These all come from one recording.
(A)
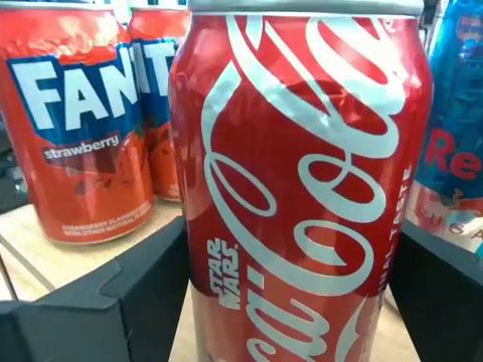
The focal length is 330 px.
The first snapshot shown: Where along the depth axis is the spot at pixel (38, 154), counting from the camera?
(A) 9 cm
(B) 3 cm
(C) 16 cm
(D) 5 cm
(C) 16 cm

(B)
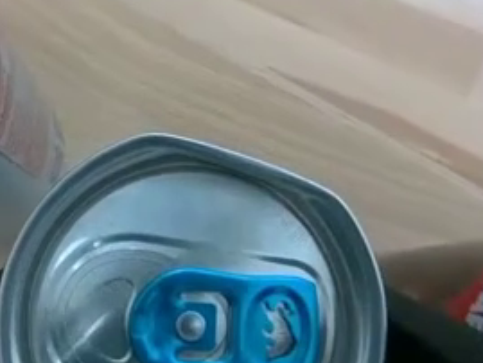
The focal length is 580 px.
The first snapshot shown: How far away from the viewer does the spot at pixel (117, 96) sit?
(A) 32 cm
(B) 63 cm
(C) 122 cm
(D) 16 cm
(D) 16 cm

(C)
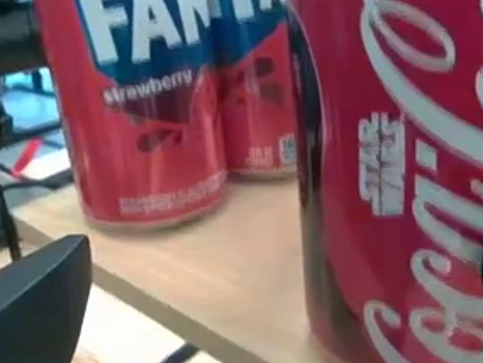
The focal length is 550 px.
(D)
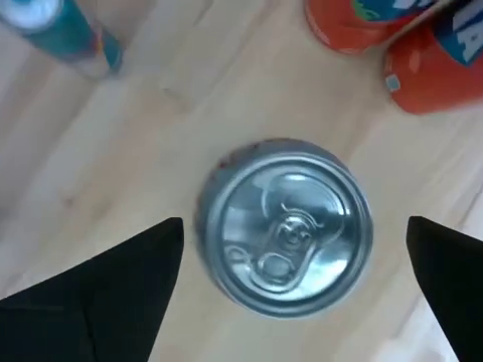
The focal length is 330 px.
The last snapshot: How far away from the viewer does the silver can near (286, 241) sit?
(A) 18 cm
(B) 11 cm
(A) 18 cm

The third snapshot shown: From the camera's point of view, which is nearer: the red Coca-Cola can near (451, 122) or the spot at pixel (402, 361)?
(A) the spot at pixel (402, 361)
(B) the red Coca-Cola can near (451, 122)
(B) the red Coca-Cola can near (451, 122)

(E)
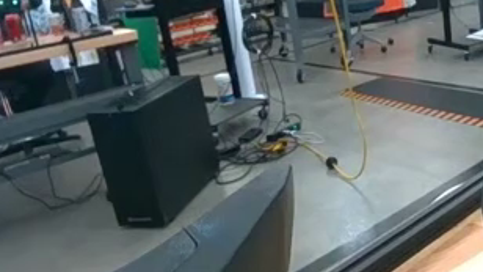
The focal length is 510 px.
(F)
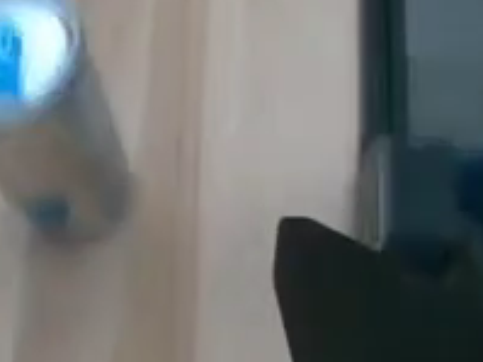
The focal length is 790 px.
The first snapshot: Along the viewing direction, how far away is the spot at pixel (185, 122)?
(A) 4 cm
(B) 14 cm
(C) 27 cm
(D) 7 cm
(D) 7 cm

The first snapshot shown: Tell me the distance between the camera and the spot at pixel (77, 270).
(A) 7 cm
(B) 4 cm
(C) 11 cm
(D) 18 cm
(D) 18 cm

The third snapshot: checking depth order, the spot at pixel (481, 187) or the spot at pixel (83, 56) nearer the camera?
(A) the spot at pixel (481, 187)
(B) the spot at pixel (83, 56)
(A) the spot at pixel (481, 187)

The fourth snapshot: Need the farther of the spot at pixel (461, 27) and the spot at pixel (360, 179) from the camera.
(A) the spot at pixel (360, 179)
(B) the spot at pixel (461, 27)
(A) the spot at pixel (360, 179)

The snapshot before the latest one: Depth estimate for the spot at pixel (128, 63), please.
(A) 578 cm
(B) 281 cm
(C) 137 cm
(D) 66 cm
(B) 281 cm

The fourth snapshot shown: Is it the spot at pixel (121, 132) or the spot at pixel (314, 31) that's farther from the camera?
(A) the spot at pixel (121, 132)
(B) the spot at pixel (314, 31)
(A) the spot at pixel (121, 132)

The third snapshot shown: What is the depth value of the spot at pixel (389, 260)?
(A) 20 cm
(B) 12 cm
(B) 12 cm

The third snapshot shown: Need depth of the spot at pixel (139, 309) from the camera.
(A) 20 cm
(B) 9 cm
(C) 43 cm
(A) 20 cm

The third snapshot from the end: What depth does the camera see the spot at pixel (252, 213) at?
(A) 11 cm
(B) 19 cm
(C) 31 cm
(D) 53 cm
(B) 19 cm

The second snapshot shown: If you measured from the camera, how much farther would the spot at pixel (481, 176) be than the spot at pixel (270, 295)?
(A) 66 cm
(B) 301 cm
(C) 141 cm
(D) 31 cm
(D) 31 cm

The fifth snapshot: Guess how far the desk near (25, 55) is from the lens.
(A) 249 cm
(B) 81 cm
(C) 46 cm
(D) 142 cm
(A) 249 cm

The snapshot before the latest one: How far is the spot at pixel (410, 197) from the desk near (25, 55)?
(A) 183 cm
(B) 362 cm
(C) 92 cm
(A) 183 cm

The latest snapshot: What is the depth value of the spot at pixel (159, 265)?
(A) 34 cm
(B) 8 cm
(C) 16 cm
(A) 34 cm

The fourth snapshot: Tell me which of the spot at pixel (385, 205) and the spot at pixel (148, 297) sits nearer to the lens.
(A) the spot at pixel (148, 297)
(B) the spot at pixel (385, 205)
(A) the spot at pixel (148, 297)

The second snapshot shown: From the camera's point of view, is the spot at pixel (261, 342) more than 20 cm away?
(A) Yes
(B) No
(B) No

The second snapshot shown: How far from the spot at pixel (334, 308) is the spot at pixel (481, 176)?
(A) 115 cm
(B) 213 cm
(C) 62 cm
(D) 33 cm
(D) 33 cm

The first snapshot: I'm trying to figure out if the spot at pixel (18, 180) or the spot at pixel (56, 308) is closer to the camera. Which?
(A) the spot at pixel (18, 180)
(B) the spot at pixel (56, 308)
(B) the spot at pixel (56, 308)

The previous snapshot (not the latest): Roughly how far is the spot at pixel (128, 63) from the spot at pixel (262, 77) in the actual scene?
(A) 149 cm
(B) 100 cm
(A) 149 cm

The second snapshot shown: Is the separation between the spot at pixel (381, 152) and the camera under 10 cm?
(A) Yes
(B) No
(B) No

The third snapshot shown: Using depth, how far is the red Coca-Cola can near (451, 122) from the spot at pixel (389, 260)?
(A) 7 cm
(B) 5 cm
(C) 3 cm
(C) 3 cm

